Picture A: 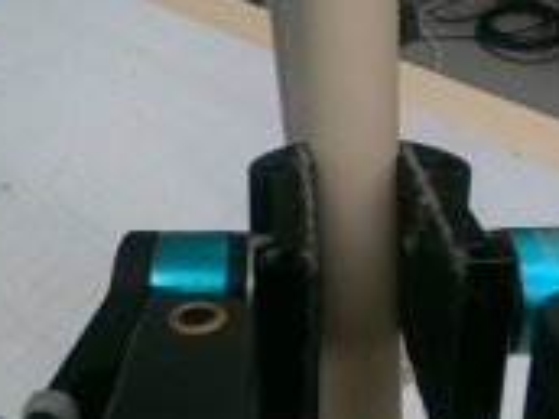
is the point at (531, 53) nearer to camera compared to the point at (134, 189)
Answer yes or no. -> No
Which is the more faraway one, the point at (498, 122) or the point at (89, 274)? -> The point at (498, 122)
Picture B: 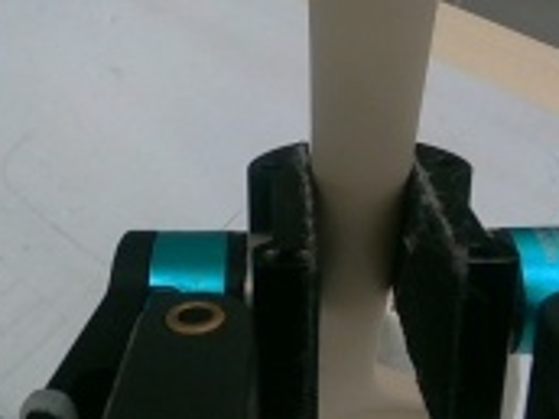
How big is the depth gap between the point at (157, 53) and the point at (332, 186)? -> Roughly 367 mm
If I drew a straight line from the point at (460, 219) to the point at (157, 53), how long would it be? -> Roughly 410 mm
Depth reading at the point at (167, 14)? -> Roughly 492 mm
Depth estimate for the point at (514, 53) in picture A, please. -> Roughly 1651 mm
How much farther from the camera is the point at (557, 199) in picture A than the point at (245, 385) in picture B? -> 417 mm
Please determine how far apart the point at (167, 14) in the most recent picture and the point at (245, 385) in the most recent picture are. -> Roughly 463 mm
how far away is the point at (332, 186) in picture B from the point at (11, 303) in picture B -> Roughly 303 mm
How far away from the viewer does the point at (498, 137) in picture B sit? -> Roughly 399 mm
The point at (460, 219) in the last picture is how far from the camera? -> Roughly 86 mm
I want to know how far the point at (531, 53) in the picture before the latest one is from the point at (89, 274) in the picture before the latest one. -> Roughly 1434 mm
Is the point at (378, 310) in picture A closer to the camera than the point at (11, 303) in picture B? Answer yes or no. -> Yes
